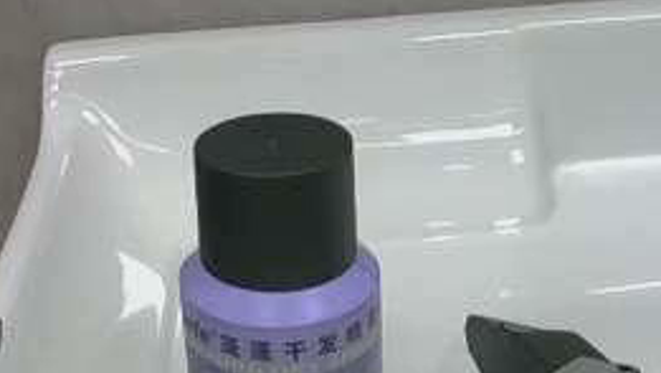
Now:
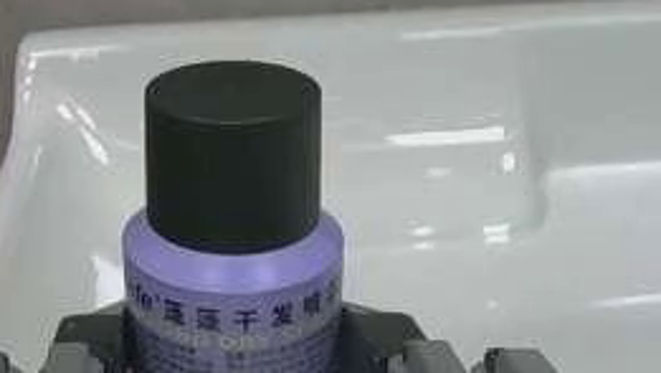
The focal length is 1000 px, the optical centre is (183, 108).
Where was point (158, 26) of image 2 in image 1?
[178, 34]
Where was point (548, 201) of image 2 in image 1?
[556, 194]
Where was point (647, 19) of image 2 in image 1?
[648, 18]
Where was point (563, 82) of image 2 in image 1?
[569, 80]
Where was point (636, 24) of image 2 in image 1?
[638, 23]
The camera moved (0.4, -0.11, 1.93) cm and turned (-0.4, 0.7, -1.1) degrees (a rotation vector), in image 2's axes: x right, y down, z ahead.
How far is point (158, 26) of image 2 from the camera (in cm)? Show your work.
Match in image 1: (178, 34)
Lens distortion: small
Corrected for the turn = (178, 34) rotated by (0.4, -0.7, 1.1) degrees = (167, 27)
Shift in x = 167 − 158 = 9 px, too small to triangulate
Depth ≈ 43.9 cm
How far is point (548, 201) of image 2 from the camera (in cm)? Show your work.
Match in image 1: (556, 194)
Lens distortion: small
Corrected for the turn = (556, 194) rotated by (0.4, -0.7, 1.1) degrees = (540, 194)
Shift in x = 540 − 548 = -8 px, too small to triangulate
Depth ≈ 41.1 cm
